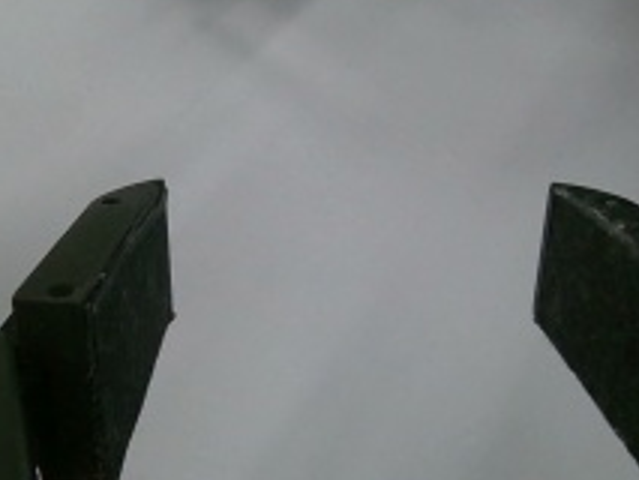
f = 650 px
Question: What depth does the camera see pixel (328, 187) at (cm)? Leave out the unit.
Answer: 25.4

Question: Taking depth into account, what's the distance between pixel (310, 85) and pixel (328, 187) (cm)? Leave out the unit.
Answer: 5.1

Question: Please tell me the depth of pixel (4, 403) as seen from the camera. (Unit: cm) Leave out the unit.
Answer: 6.3

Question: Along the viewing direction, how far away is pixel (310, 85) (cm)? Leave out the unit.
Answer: 27.5

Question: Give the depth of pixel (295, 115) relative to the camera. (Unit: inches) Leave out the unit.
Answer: 10.5

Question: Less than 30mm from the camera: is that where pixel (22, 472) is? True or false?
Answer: false

